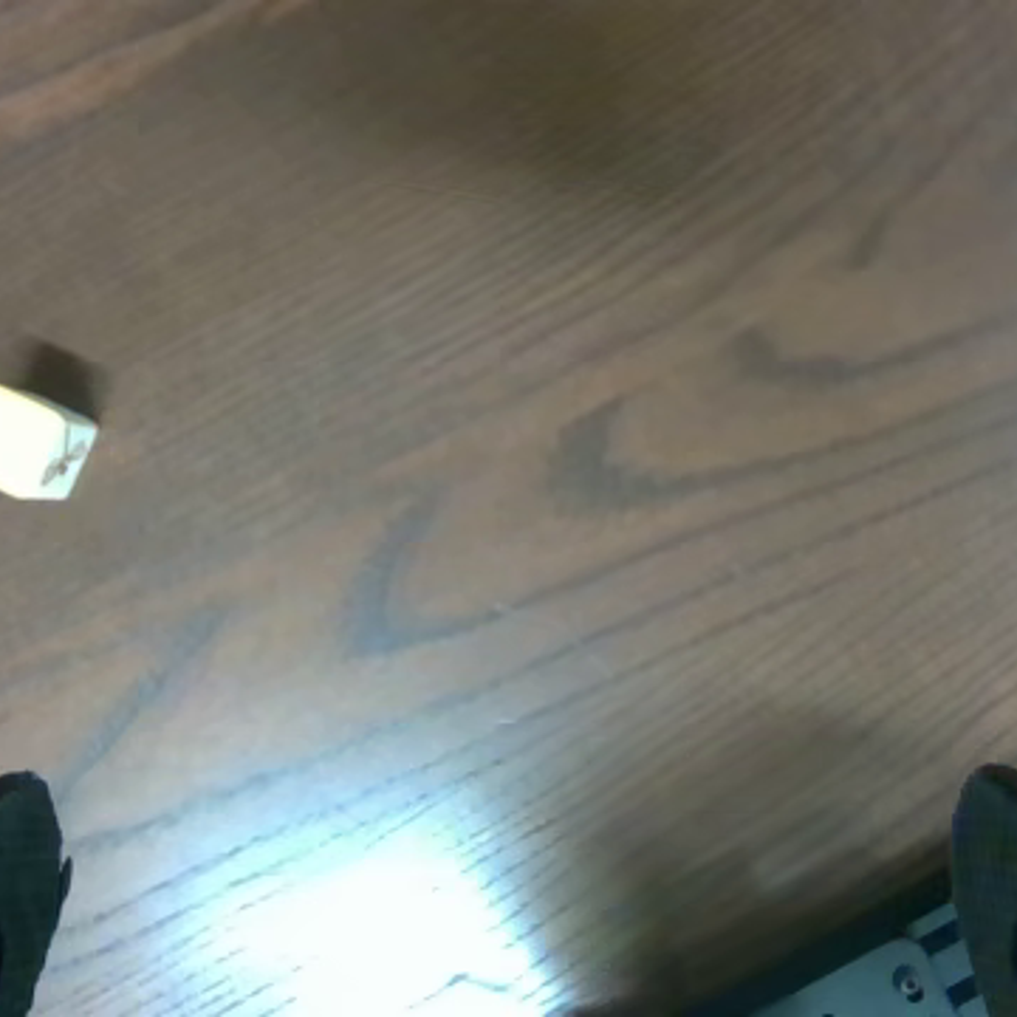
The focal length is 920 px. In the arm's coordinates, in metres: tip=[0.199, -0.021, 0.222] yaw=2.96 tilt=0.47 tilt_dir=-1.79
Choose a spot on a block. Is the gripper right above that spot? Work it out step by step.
Block: pixel (26, 439)
Where the gripper would land: (481, 627)
Offset right in the picture ~ -0.148 m
Offset up in the picture ~ 0.062 m
Picture right, in the arm's axes = (cos(yaw), sin(yaw)) = (cos(2.96), sin(2.96)) = (-0.984, 0.181)
Picture up, in the arm's axes = (-sin(yaw), cos(yaw)) = (-0.181, -0.984)
Move = offset right * picture right + offset up * picture up = -0.148 * (-0.984, 0.181) + 0.062 * (-0.181, -0.984) = (0.134, -0.088) m
New position = tip + move = (0.199, -0.021) + (0.134, -0.088) = (0.333, -0.109) m
Distance to move = sqrt(0.134**2 + (-0.088)**2) = 0.160 m
Lined up (within 0.02 m)? 0.160 >= 0.02, so no
